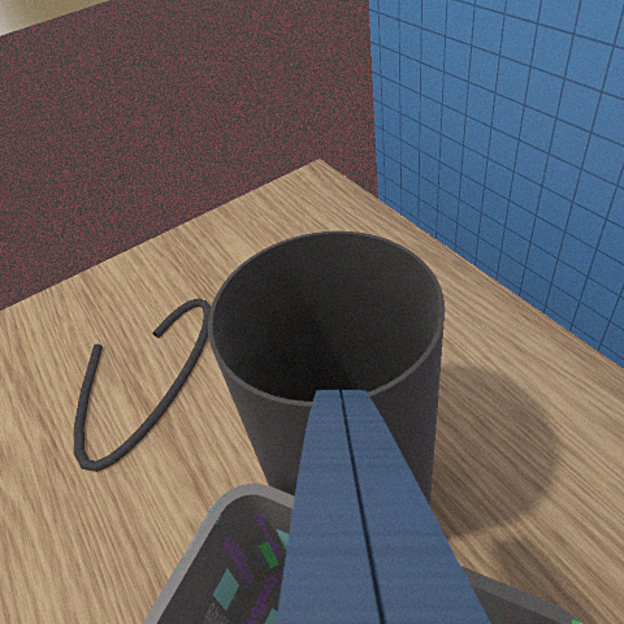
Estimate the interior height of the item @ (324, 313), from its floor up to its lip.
5 inches
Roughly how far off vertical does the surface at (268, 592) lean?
90°
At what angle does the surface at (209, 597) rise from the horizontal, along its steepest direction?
90°
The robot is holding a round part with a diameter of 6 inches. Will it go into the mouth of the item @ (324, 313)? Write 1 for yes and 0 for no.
0
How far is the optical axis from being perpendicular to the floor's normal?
46°
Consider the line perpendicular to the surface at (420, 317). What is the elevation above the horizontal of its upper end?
0°
